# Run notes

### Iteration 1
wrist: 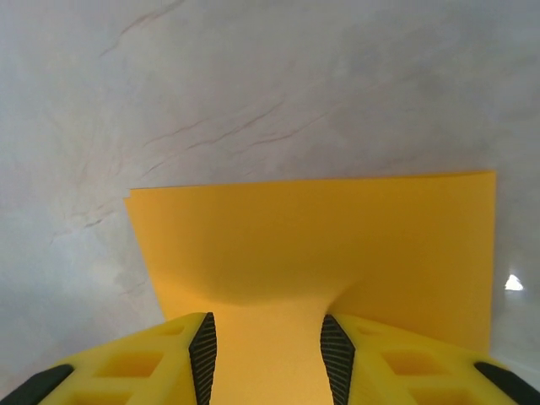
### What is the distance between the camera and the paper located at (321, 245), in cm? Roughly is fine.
approximately 8cm

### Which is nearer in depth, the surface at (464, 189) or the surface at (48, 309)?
the surface at (464, 189)

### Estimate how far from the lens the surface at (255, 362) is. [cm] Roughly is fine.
approximately 11cm

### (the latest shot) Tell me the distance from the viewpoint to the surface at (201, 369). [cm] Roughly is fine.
approximately 8cm

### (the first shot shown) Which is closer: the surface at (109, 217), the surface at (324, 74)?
the surface at (324, 74)


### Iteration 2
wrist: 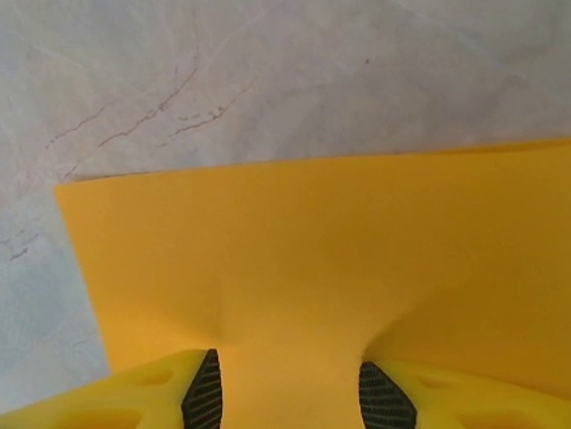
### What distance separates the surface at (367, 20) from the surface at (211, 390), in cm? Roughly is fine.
approximately 6cm


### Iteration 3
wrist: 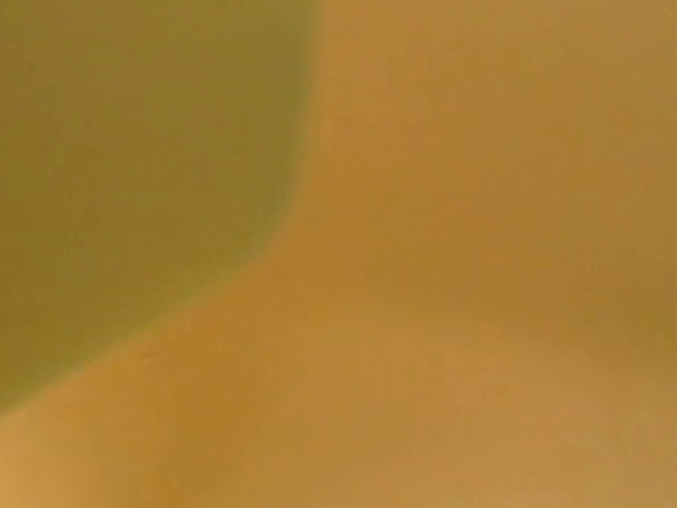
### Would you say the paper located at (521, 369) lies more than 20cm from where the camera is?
no

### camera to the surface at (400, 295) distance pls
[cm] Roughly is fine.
approximately 10cm


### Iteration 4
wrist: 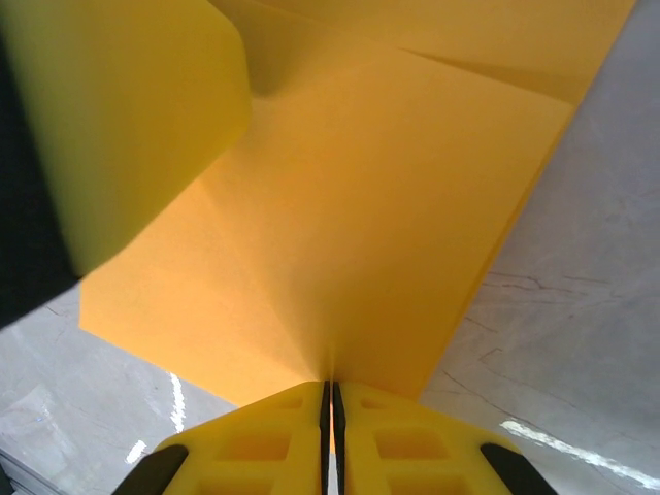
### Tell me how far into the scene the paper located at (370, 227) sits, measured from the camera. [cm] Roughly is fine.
approximately 7cm

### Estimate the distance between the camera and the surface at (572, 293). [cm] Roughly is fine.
approximately 6cm

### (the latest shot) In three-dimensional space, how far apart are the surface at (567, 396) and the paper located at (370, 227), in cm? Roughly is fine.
approximately 5cm

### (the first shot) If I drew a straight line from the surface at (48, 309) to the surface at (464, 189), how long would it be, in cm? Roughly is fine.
approximately 16cm

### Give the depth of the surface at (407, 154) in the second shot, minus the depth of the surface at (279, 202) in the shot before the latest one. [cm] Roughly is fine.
-4cm

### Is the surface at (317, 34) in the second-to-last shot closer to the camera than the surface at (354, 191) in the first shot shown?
no

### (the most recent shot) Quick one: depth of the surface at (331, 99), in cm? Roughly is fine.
approximately 7cm

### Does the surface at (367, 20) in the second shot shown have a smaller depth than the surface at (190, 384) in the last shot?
yes

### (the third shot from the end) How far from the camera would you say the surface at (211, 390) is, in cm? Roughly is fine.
approximately 9cm

